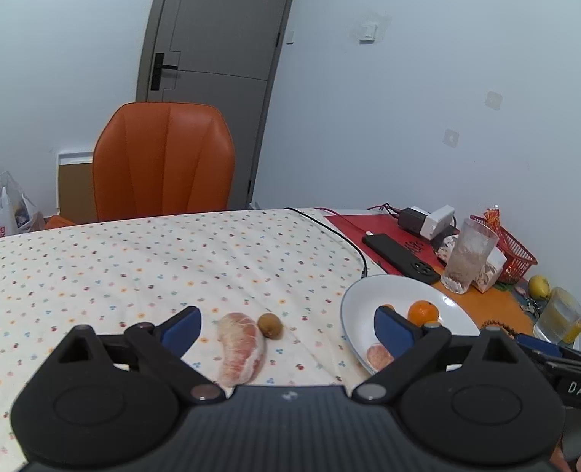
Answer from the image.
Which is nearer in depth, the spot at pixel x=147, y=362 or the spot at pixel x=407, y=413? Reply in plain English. Going with the spot at pixel x=407, y=413.
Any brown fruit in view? Yes
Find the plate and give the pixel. x=359, y=304
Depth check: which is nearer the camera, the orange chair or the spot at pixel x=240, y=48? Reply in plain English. Should be the orange chair.
